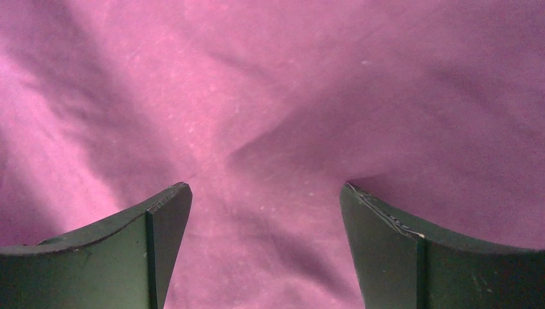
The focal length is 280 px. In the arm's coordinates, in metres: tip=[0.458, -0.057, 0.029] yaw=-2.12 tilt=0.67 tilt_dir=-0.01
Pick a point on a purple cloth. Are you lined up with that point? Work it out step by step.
Purple cloth: at (263, 100)
Where the gripper would land if lowered vertically: (273, 179)
Error right in the image ≈ -0.007 m
Error up in the image ≈ 0.045 m
Image right, in the arm's axes = (cos(yaw), sin(yaw)) = (cos(-2.12), sin(-2.12)) = (-0.522, -0.853)
Image up, in the arm's axes = (-sin(yaw), cos(yaw)) = (0.853, -0.522)
Move = error right · image right + error up · image up = -0.007 · (-0.522, -0.853) + 0.045 · (0.853, -0.522) = (0.042, -0.018) m
New position = tip + move = (0.458, -0.057) + (0.042, -0.018) = (0.500, -0.075) m
Distance to move = √(0.042² + (-0.018)²) = 0.046 m
Lined up (within 0.02 m)? 0.046 ≥ 0.02, so no
